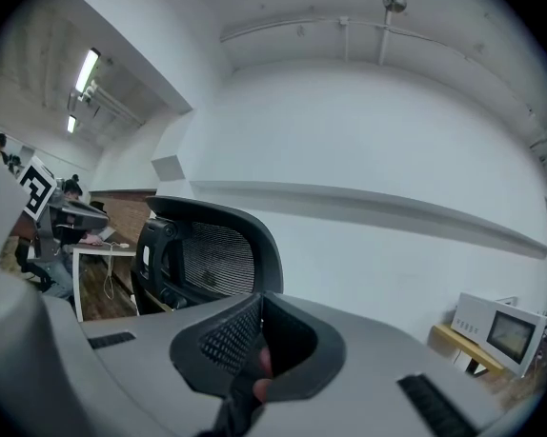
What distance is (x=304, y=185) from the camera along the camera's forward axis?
2.698 feet

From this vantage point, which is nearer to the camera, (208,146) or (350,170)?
(350,170)

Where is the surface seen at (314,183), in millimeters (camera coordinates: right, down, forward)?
(232, -202, 801)

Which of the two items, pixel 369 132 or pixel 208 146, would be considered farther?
pixel 208 146

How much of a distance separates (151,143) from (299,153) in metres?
2.174

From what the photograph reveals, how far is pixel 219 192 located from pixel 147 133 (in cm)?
216.9

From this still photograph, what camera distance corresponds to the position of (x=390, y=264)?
71.9 cm

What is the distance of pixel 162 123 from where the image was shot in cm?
163.7

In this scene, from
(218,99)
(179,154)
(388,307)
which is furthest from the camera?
(218,99)

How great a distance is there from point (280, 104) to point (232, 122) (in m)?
0.428

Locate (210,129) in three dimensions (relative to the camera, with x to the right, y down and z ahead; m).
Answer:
(-0.567, -0.821, 1.128)

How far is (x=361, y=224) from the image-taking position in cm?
81.1

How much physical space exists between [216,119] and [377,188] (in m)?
1.400

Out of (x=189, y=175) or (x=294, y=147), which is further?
(x=189, y=175)

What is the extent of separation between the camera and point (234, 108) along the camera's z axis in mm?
1111

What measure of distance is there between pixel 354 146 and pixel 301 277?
0.876 m

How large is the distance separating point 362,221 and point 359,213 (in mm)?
50

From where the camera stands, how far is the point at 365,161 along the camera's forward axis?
0.751m

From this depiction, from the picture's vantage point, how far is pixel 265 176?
888mm

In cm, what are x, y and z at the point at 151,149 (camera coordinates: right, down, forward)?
(-170.6, -98.8, 153.9)

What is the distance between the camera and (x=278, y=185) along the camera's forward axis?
0.883 meters

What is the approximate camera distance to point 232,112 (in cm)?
110.5

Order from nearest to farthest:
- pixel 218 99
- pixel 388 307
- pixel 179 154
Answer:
pixel 388 307
pixel 179 154
pixel 218 99
